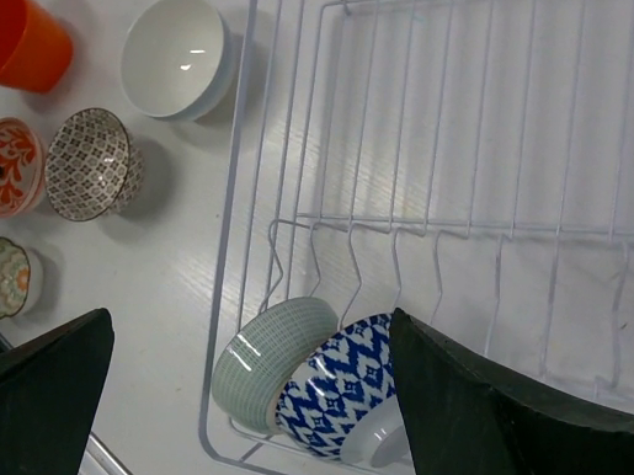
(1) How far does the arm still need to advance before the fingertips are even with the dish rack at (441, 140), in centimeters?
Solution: 25.0
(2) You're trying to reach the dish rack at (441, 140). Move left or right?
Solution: right
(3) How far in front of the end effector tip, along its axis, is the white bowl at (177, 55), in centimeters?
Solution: 38.9
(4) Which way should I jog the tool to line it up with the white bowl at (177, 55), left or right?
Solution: left
